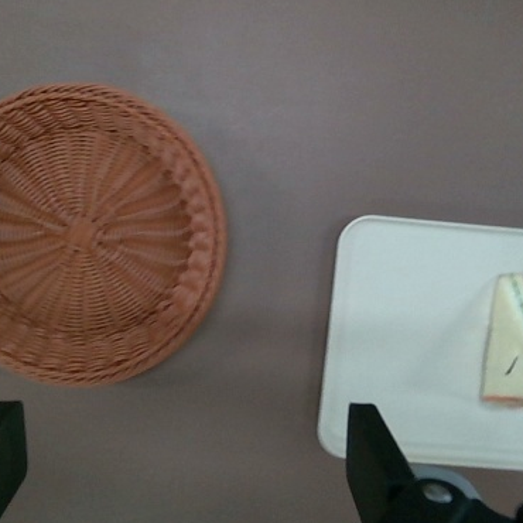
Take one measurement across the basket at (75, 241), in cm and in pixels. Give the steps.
Physical size: about 28.9 cm
Edges: (74, 85), (74, 385)
Apparent size = 385 - 85 = 300 px
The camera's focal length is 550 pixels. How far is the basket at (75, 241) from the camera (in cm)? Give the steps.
Depth = focal length * physical size / apparent size = 550 * 28.9 / 300 = 53.0 cm
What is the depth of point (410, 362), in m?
0.597
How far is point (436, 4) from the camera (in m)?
0.572
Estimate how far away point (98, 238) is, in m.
0.567
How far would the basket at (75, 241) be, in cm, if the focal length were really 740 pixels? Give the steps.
Depth = focal length * physical size / apparent size = 740 * 28.9 / 300 = 71.3 cm
